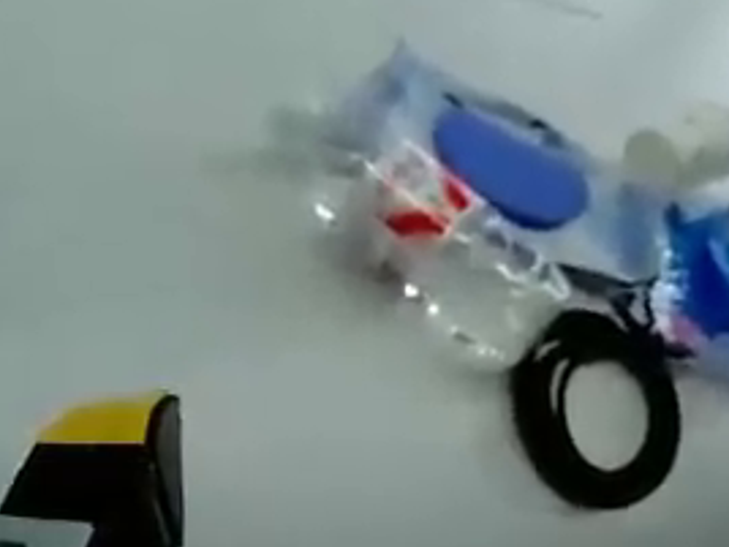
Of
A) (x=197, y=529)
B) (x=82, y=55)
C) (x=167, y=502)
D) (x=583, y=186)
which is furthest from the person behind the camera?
(x=583, y=186)

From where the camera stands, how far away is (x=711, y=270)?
0.336 meters

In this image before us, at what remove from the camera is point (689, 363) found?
1.024 ft

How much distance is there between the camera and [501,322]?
0.898ft

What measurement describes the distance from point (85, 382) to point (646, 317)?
0.980ft

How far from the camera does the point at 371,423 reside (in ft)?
0.843

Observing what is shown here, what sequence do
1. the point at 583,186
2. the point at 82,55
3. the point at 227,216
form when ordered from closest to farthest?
the point at 227,216, the point at 82,55, the point at 583,186

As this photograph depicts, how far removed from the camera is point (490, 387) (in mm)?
281

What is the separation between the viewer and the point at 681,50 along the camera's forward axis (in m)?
0.560

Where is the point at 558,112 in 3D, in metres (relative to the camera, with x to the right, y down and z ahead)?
(0.151, -0.123, 0.419)

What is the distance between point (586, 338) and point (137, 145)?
266 millimetres

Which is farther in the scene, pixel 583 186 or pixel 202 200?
pixel 583 186

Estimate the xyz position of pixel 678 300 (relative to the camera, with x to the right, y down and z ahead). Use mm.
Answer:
(201, 25, 336)

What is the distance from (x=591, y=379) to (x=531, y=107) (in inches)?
8.65

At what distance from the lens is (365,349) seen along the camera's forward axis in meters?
0.275

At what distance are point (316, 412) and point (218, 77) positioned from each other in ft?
0.694

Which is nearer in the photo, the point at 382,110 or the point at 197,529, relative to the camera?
the point at 197,529

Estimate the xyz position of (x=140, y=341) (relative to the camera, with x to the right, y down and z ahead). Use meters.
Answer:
(-0.101, 0.034, 0.246)

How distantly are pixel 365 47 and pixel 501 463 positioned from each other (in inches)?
11.59

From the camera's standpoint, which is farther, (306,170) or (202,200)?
(306,170)

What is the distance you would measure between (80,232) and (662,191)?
374 mm

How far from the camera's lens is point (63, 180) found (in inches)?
10.74

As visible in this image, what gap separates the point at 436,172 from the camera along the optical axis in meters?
0.272
